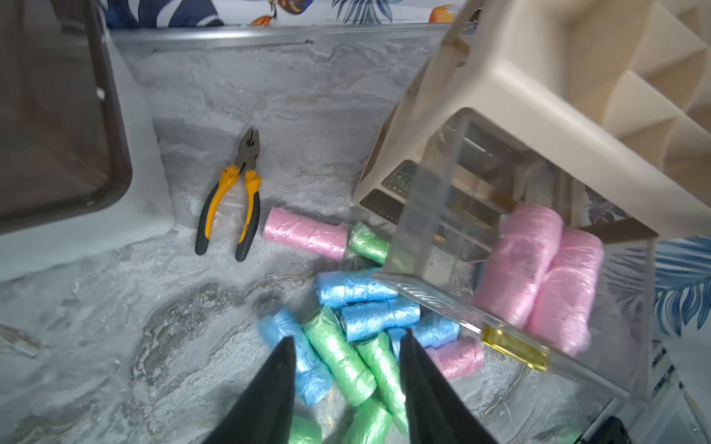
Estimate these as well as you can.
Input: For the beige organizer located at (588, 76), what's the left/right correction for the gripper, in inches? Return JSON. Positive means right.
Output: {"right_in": 7.0}
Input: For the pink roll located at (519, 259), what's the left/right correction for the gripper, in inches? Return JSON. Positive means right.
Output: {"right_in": 5.1}
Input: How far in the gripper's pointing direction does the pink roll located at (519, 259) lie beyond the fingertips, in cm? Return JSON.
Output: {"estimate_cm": 9.0}
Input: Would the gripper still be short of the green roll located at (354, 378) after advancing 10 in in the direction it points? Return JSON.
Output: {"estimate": false}
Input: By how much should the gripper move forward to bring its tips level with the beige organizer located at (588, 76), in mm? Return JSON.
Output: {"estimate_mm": 143}
